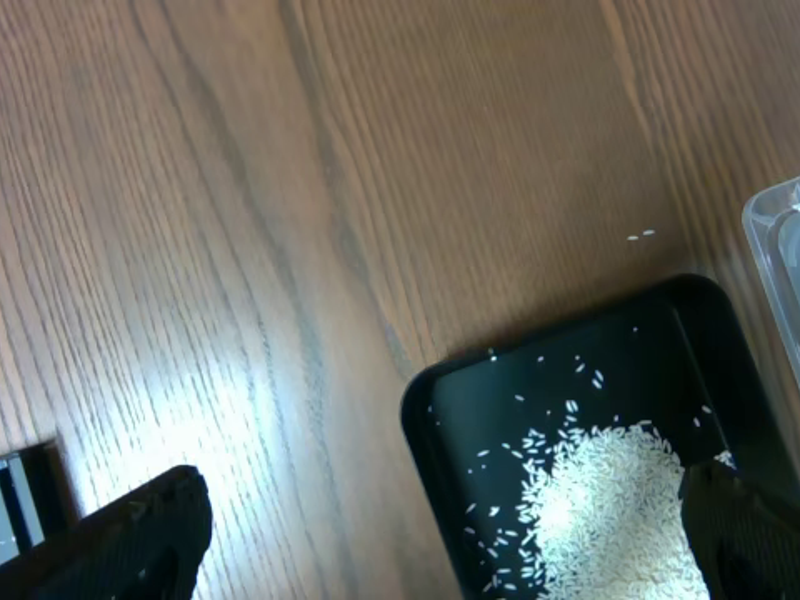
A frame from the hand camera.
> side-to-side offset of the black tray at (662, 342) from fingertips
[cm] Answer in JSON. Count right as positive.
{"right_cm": 13.2}
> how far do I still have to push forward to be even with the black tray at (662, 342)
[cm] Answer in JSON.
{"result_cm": 20.7}
